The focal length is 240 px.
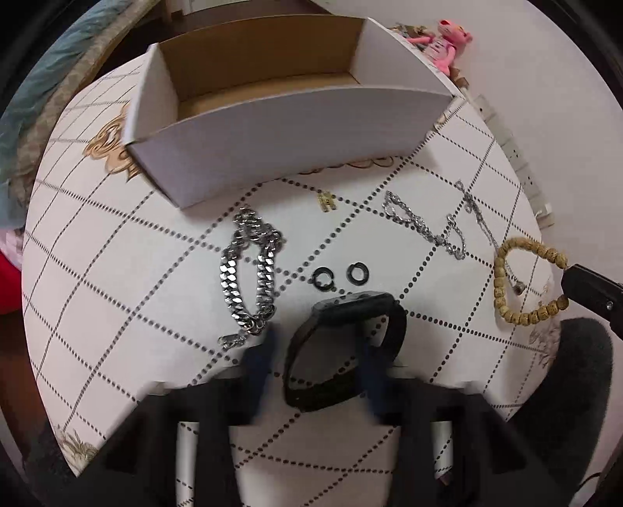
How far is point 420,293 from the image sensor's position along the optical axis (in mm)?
143

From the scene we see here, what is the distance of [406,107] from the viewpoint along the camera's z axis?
4.11 inches

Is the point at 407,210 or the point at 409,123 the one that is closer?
the point at 409,123

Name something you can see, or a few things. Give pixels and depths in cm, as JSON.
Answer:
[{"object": "black watch", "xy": [343, 343], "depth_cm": 13.1}]

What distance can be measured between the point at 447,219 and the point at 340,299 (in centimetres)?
10.7

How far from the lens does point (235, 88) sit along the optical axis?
159mm

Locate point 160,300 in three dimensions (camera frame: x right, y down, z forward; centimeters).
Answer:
(-9.1, 2.1, 12.1)

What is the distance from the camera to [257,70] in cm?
15.1

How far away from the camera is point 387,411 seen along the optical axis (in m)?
0.07

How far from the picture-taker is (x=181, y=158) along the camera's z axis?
9.4cm

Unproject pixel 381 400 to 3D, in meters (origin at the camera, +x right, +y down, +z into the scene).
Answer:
(0.023, 0.046, 0.070)

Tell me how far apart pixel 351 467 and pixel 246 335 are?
11.2cm

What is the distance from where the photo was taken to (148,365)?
11.1 cm

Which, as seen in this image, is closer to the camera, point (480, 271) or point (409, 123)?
point (409, 123)

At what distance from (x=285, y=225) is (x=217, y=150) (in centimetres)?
6.0

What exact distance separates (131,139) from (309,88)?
0.516 feet

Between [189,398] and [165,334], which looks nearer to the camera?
[189,398]

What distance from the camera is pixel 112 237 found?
0.12m
